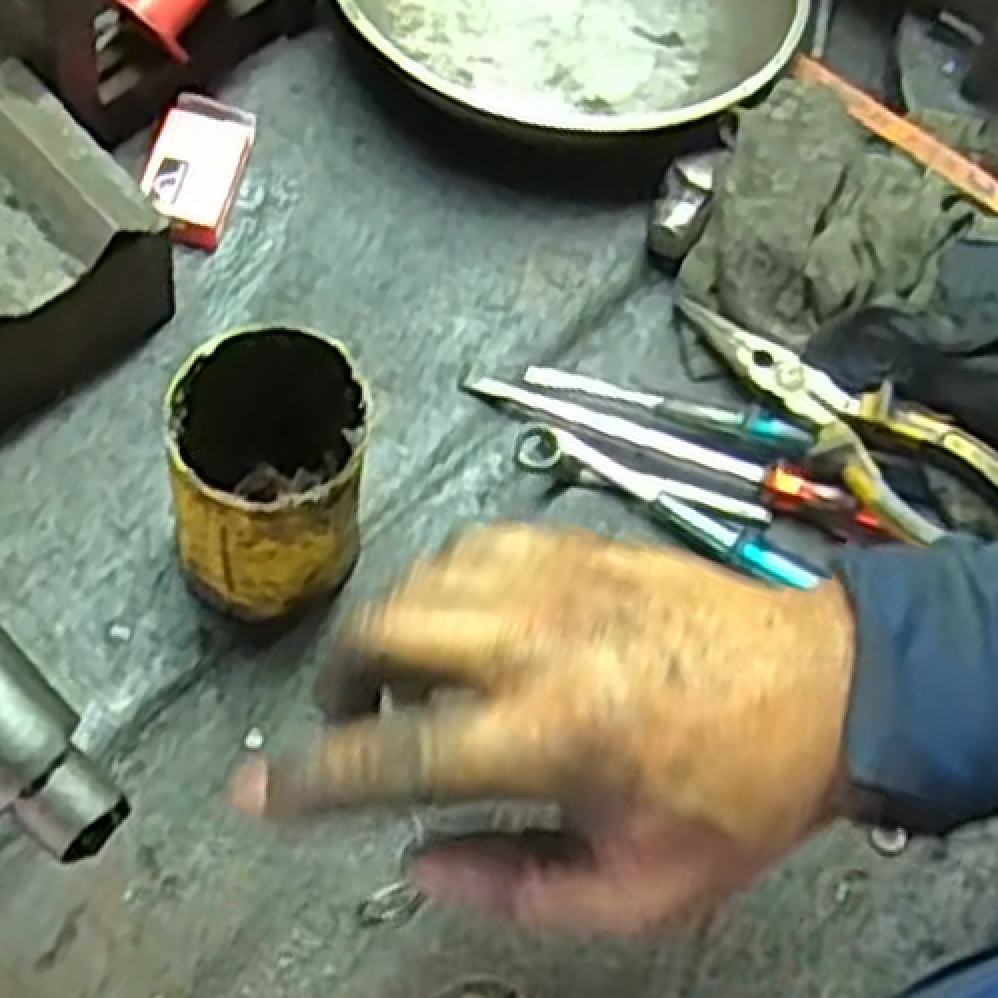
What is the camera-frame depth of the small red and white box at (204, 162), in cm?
68.7
